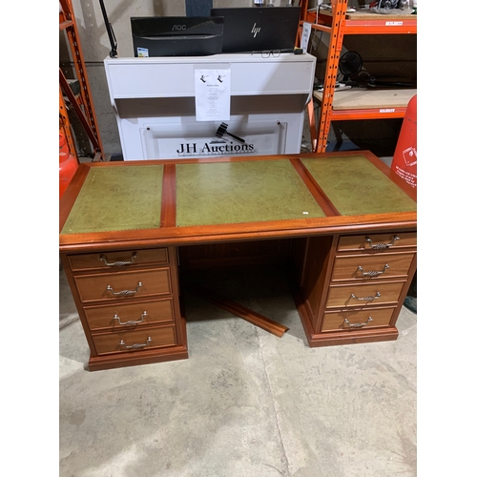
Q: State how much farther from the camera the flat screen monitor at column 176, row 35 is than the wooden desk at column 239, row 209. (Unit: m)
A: The flat screen monitor at column 176, row 35 sits deeper in the scene than the wooden desk at column 239, row 209, by 0.51 m.
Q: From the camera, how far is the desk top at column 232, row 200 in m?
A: The distance from the camera to the desk top at column 232, row 200 is 2.45 m.
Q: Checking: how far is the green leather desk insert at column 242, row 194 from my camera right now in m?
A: The estimated depth of the green leather desk insert at column 242, row 194 from the camera is 2.51 m.
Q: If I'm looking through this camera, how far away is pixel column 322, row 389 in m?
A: In camera coordinates, pixel column 322, row 389 has a depth of 2.59 m.
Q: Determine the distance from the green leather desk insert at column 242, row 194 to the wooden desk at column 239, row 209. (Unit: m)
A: The Euclidean distance from the green leather desk insert at column 242, row 194 to the wooden desk at column 239, row 209 measures 0.15 m.
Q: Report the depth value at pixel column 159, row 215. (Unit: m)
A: The distance from the camera to pixel column 159, row 215 is 2.33 m.
